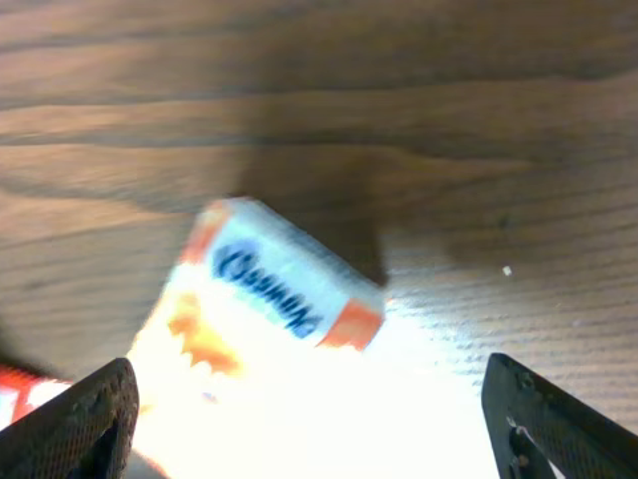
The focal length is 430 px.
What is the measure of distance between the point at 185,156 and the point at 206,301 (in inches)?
1.99

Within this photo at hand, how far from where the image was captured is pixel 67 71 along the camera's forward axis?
131 millimetres

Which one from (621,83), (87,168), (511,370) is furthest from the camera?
(87,168)

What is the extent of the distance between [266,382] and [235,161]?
6.4 cm

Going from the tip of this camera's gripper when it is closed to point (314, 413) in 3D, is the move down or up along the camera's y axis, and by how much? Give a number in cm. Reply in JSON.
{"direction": "down", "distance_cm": 2.2}

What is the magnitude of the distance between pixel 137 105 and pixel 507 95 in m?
0.11

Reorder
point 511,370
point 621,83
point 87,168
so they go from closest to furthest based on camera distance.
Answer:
point 511,370, point 621,83, point 87,168

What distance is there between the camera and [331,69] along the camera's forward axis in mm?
120

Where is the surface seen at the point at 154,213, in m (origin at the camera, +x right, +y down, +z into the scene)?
(-0.052, -0.008, 0.135)

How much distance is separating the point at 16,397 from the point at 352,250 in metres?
0.13

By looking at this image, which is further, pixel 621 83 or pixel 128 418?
pixel 621 83

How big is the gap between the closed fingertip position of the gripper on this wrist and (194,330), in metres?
0.03

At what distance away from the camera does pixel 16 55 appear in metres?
0.13

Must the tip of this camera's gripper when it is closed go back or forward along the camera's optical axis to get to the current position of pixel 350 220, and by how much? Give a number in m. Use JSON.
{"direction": "forward", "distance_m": 0.032}

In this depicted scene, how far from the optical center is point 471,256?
0.12 metres

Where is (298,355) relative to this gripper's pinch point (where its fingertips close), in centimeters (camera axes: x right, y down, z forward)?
(-0.1, -0.7, 0.5)

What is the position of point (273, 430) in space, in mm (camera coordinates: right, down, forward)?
(-15, 63, 142)

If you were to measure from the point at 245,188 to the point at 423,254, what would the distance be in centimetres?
5.6

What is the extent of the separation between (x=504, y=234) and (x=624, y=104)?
44 mm

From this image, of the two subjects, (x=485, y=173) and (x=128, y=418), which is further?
(x=485, y=173)

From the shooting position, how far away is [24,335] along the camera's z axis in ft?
0.49

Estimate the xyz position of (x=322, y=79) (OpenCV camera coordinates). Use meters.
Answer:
(0.001, -0.045, 0.121)

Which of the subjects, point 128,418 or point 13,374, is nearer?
point 128,418

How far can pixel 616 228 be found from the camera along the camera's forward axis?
0.12 metres

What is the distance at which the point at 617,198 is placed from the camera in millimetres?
116

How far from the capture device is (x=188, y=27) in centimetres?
12.4

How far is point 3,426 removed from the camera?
5.77 inches
